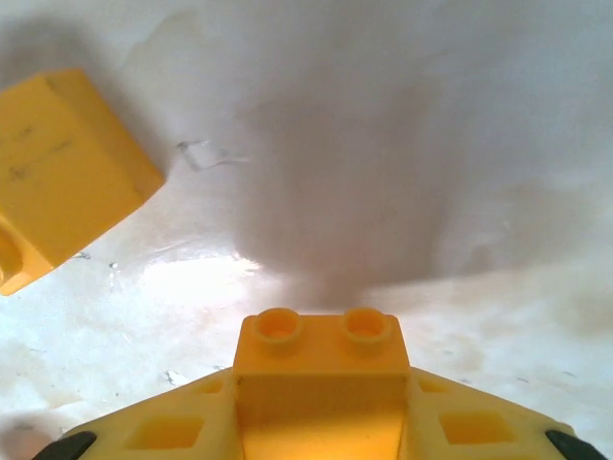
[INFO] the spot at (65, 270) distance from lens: 117 mm
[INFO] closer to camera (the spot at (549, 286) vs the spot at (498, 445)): The spot at (498, 445)
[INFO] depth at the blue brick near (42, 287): No blue brick visible
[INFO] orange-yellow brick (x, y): (320, 355)
